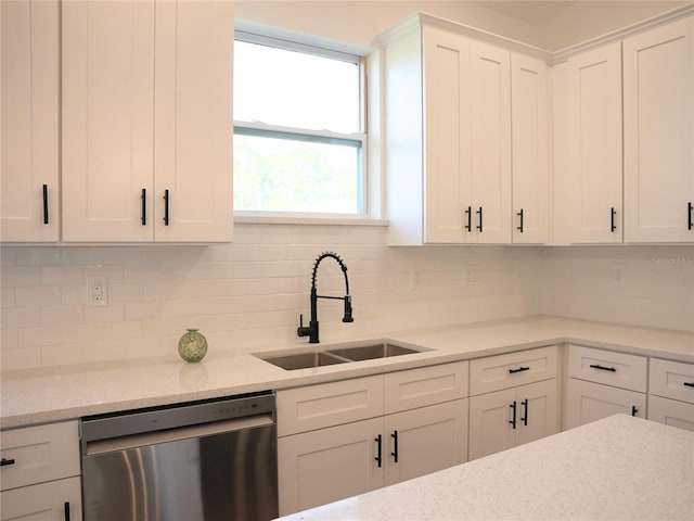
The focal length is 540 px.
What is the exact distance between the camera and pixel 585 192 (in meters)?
3.22

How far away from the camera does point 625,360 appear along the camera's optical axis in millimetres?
2705

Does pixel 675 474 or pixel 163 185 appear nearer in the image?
pixel 675 474

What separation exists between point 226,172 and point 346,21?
131 centimetres

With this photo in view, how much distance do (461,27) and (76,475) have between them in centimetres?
269

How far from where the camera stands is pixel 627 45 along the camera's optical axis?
2986 millimetres

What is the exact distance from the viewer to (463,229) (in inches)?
117

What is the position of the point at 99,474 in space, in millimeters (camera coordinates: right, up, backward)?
(-776, -670, -1706)

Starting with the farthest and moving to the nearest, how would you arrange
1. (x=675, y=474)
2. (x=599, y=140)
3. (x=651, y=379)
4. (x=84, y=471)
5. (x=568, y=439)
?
1. (x=599, y=140)
2. (x=651, y=379)
3. (x=84, y=471)
4. (x=568, y=439)
5. (x=675, y=474)

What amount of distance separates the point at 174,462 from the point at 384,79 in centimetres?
227

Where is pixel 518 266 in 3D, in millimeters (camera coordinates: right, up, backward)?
(1181, -41, -3746)

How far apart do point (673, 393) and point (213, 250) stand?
2246mm

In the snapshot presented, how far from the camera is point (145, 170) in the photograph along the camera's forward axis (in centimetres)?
206

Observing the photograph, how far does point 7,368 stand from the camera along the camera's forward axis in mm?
2127

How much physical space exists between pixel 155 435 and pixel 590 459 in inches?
52.7

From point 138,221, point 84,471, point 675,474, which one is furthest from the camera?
point 138,221

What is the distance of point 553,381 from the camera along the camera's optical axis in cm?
294

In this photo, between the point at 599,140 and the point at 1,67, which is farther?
the point at 599,140

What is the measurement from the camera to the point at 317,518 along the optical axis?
98 cm

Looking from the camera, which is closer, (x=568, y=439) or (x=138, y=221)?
(x=568, y=439)

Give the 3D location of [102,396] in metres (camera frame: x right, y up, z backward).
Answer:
(-0.80, -0.45, -1.79)

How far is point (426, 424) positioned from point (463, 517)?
1.51 m

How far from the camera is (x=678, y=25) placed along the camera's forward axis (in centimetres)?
279
